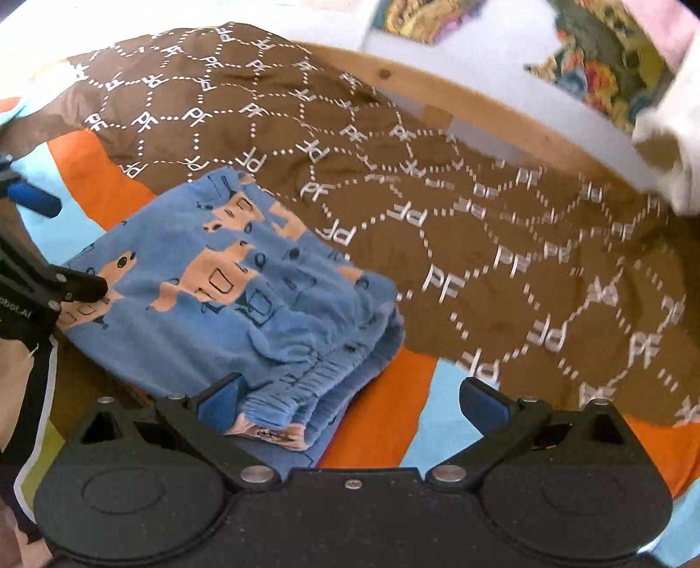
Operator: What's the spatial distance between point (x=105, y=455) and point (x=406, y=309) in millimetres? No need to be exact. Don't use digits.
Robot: two hundred twenty-three millimetres
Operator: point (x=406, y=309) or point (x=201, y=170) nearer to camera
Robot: point (x=406, y=309)
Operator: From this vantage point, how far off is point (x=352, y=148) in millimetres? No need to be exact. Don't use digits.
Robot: four hundred one millimetres
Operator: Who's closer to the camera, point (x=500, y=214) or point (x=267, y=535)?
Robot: point (x=267, y=535)
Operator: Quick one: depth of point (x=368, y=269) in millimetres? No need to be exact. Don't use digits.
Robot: two hundred sixty-one millimetres
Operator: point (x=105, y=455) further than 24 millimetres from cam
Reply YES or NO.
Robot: YES
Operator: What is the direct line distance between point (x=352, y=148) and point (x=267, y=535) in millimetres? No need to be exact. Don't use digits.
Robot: four hundred thirty-four millimetres
